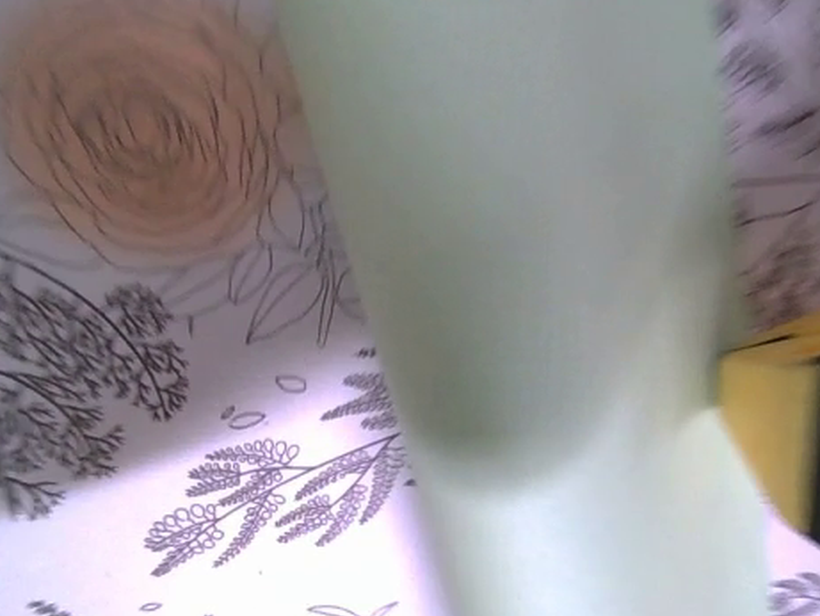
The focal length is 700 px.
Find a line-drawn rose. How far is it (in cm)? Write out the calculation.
Position in the image: (141, 109)
Edge pixels: (52, 203), (251, 39)
Size in pixels = sqrt((251 - 52)^2 + (203 - 39)^2) = 258 px
Real size: about 4.0 cm
Depth = focal length * real size / size in pixels = 700 * 4.0 / 258 = 10.9 cm
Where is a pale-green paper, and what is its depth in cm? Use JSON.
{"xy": [516, 129], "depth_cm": 13.0}
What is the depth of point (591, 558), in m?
0.16
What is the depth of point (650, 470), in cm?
16.2
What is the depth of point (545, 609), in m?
0.16
